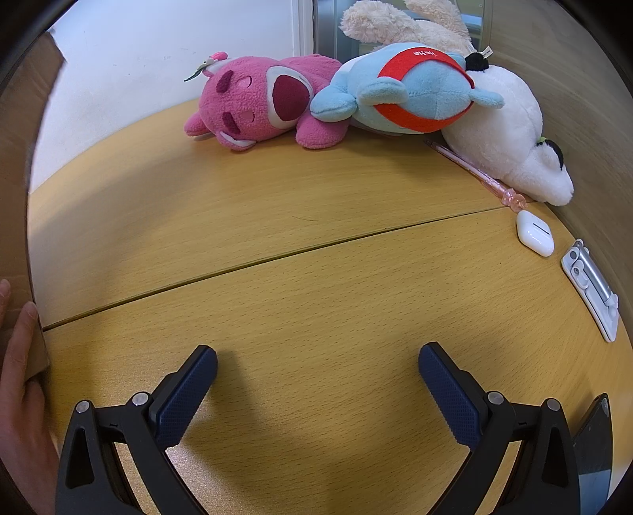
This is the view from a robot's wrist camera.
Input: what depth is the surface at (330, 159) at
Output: around 22 centimetres
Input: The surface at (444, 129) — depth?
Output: around 21 centimetres
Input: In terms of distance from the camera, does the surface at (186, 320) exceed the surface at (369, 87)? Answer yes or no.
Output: no
